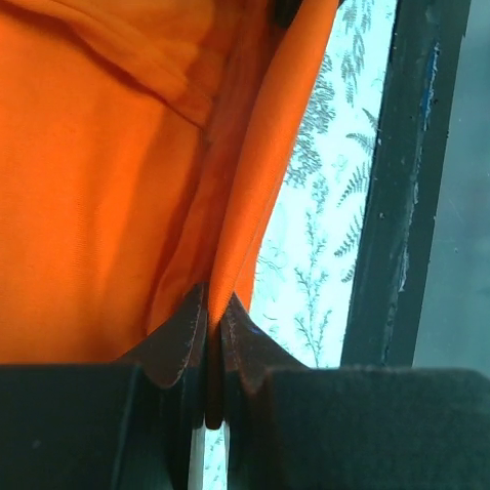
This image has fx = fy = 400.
Only counting the approach direction, the fabric at column 94, row 146 is forward of the fingertip plane by 0.024 m.
To bring the tool in line with the fabric at column 94, row 146, nudge it left.
